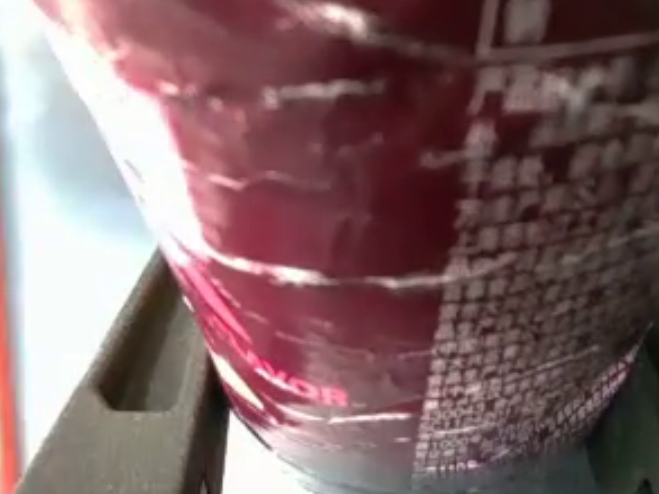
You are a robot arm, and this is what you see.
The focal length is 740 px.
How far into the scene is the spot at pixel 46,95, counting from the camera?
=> 26.1 cm
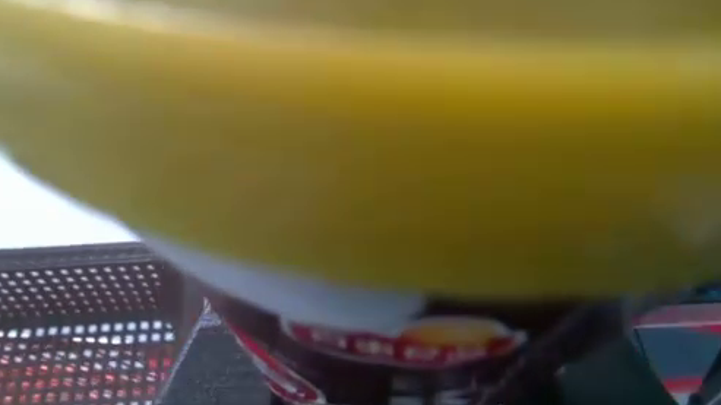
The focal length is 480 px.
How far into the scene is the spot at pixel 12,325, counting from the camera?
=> 39.0 cm
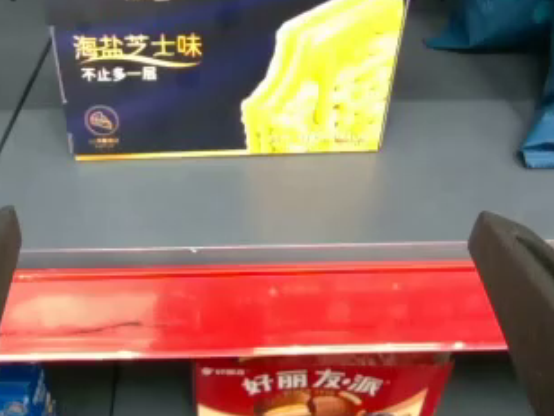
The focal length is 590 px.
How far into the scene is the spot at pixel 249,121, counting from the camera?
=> 32.3 cm
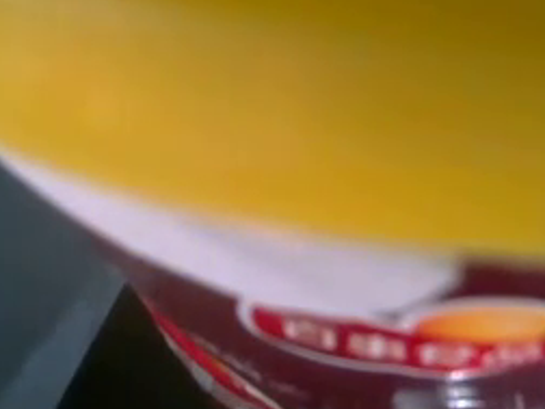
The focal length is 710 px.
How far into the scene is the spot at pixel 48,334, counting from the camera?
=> 30.9 cm
